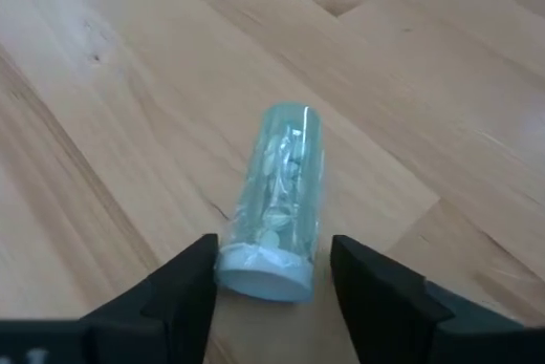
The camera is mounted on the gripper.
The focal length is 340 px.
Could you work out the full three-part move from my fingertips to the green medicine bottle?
Left by 0.2 cm, then up by 1.8 cm, then back by 0.4 cm
